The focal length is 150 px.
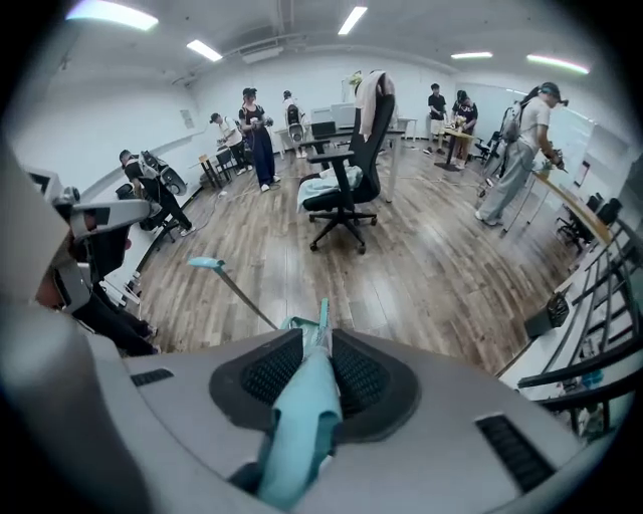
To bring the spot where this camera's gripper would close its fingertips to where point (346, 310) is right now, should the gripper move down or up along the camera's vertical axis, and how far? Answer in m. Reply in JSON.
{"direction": "down", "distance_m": 0.298}

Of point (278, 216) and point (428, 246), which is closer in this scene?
point (428, 246)

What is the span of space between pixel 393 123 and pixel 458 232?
4555mm

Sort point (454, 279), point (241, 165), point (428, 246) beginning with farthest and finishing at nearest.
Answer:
point (241, 165) > point (428, 246) > point (454, 279)

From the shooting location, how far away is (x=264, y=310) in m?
0.98

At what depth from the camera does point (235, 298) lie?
3.529 ft

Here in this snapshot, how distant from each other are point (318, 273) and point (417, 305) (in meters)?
0.71

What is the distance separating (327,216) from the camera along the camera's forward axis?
1400 mm

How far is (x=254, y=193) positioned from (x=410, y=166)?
2.83 m

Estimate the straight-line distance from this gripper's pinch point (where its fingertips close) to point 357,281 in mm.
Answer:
973

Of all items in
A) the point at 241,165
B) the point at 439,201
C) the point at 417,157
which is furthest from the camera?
the point at 241,165

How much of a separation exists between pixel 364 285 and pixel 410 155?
353.1 centimetres

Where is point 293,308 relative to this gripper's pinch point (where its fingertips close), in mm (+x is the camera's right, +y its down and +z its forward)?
(-162, 306, 861)

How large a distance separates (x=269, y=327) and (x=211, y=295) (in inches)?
25.89

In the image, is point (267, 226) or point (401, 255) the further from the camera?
point (267, 226)

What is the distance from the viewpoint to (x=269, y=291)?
108.1cm

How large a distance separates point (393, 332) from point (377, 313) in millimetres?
148

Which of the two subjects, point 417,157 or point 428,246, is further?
point 417,157

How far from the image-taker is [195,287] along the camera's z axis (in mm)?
1206

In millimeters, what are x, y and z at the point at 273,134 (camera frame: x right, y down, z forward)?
(-1321, -3501, 3622)

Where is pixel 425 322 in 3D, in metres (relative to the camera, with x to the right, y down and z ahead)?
(0.640, 0.412, 0.763)

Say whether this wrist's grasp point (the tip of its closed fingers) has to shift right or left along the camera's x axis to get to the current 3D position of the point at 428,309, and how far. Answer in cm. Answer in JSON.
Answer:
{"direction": "right", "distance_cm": 69.4}

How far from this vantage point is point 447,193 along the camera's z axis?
1.62 metres

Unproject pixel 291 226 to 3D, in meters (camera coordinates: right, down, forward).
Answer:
(-0.289, -0.297, 1.559)

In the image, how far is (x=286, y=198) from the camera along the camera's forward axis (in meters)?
2.01

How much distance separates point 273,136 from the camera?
3709 millimetres

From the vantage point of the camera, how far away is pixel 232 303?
105.1cm
